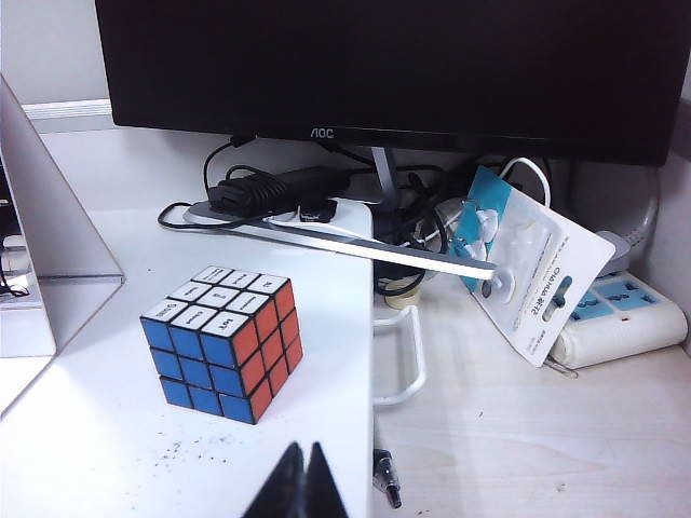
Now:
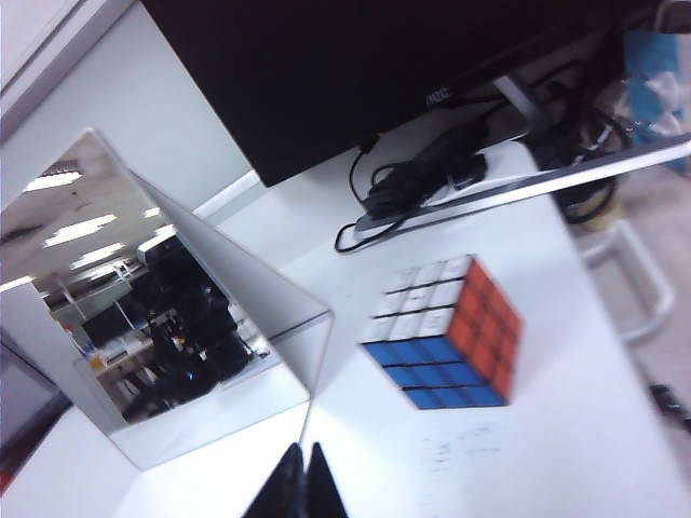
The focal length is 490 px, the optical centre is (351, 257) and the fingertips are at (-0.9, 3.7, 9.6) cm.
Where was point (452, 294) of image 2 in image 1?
[253, 305]
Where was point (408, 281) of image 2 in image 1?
[217, 277]
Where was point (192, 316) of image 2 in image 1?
out of view
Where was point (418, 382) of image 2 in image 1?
[179, 375]
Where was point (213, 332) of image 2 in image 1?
out of view
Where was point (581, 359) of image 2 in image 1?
[333, 406]
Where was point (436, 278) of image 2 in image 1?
[245, 286]
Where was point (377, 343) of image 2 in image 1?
[157, 322]
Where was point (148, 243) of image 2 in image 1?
out of view
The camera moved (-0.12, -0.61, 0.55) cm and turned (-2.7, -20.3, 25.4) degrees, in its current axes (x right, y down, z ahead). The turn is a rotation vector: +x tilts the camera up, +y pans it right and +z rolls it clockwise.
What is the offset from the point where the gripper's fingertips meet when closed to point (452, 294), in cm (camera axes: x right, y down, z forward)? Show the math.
Same point in image 1: (253, 305)
Lens distortion: small
With the camera's turn undone = (253, 305) rotated by (2.7, 20.3, -25.4) degrees = (448, 281)
Shift in y = 281 - 294 = -13 px
Pixels from centre = 281 - 257 = 24 px
Depth = (focal length · move down - pixels from centre · move ahead) / shift = (490 · (-0.61) - 24 · 0.55) / (-13) = (-298.9 - 13.2) / (-13) = -312.1 / (-13) = 24.0 cm
Right of the camera = (x - centre x) · depth / focal length = (452 - 351) · 24.0 / 490 = 4.9 cm
Down from the camera = (y - centre y) · depth / focal length = (294 - 257) · 24.0 / 490 = 1.8 cm
Offset = (right, down, depth) - fingertips = (4.9, 1.8, 24.0) - (-0.9, 3.7, 9.6) = (5.8, -1.9, 14.4) cm
Between the fingers? no
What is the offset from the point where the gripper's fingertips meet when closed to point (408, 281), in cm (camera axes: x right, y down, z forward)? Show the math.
Same point in image 1: (217, 277)
Lens distortion: small
With the camera's turn undone = (217, 277) rotated by (2.7, 20.3, -25.4) degrees = (404, 270)
Shift in y = 270 - 281 = -11 px
Pixels from centre = 270 - 257 = 13 px
Depth = (focal length · move down - pixels from centre · move ahead) / shift = (490 · (-0.61) - 13 · 0.55) / (-11) = (-298.9 - 7.15) / (-11) = -306.05 / (-11) = 27.8 cm
Right of the camera = (x - centre x) · depth / focal length = (408 - 351) · 27.8 / 490 = 3.2 cm
Down from the camera = (y - centre y) · depth / focal length = (281 - 257) · 27.8 / 490 = 1.4 cm
Offset = (right, down, depth) - fingertips = (3.2, 1.4, 27.8) - (-0.9, 3.7, 9.6) = (4.1, -2.3, 18.2) cm
Between the fingers? no
